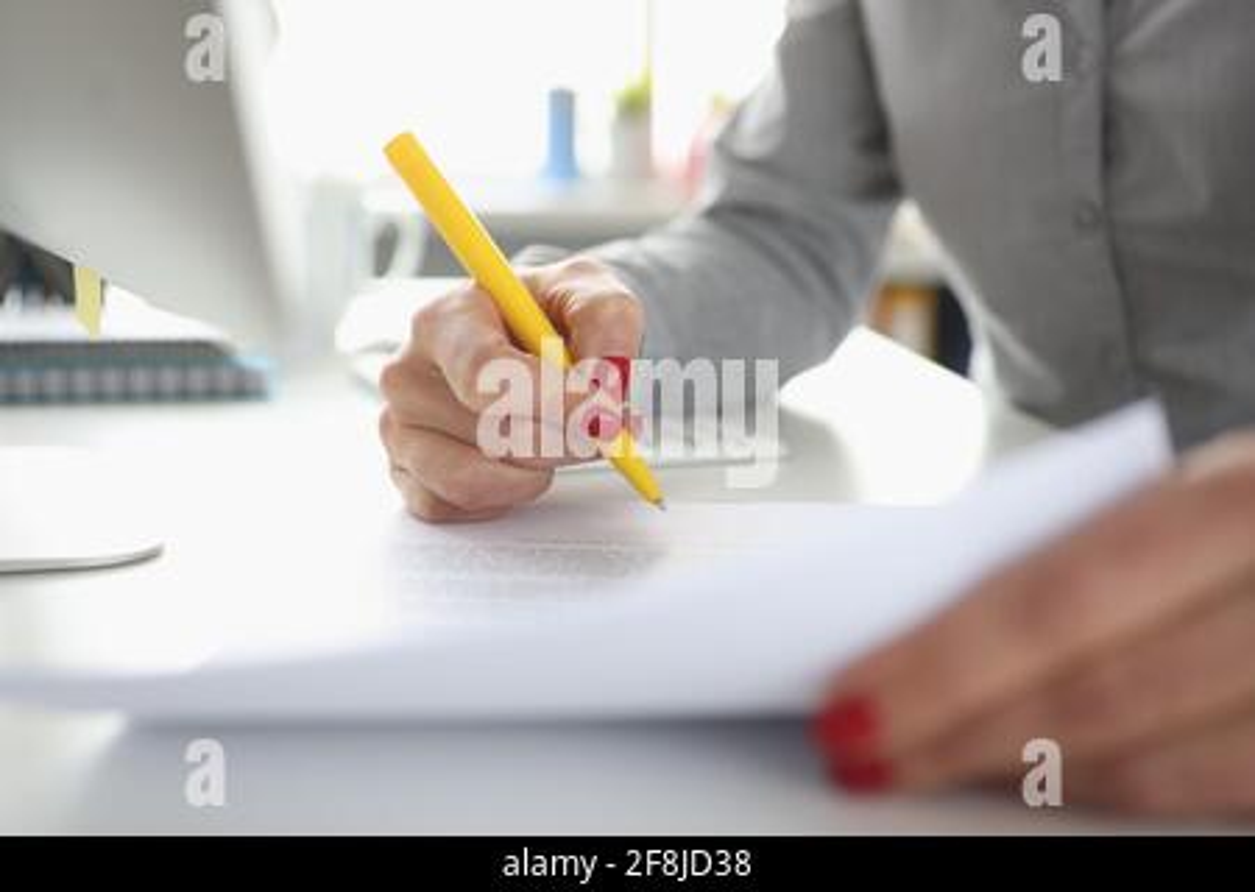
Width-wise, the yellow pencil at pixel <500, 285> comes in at 0.4in.
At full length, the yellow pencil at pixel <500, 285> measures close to 5.1in.
